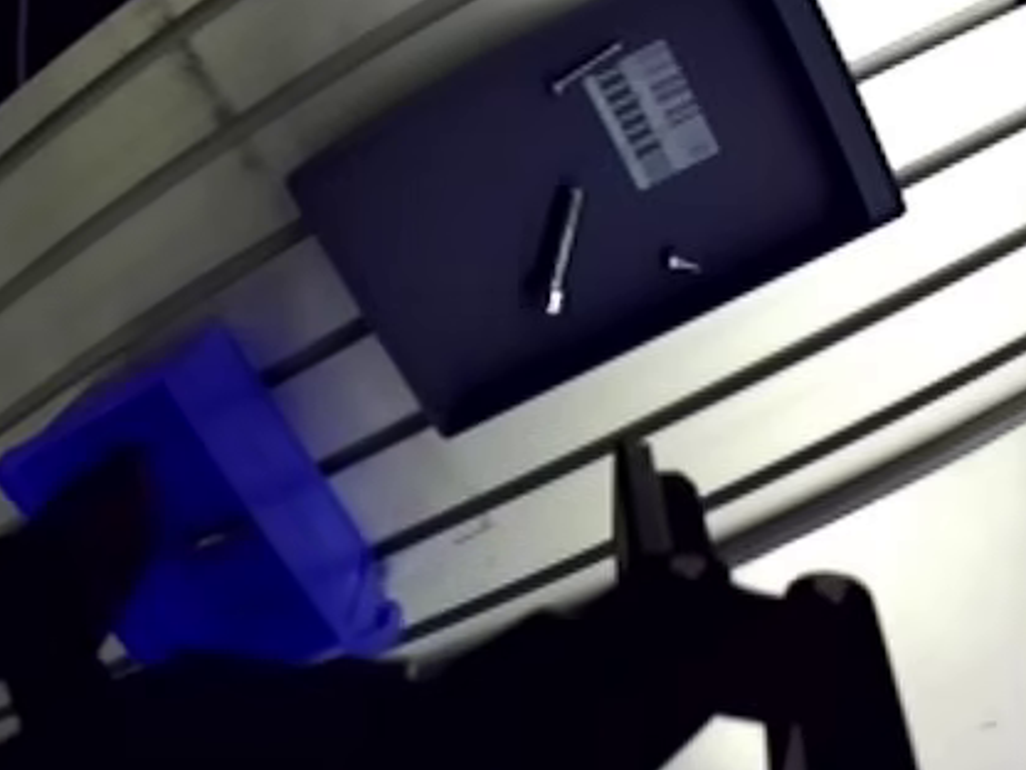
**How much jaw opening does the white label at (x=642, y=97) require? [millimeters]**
36 millimeters.

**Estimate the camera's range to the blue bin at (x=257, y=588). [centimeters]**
44.5 centimeters.

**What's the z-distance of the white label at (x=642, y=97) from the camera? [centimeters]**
35.7 centimeters.

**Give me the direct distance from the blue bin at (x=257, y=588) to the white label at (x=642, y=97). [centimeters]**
29.5 centimeters.

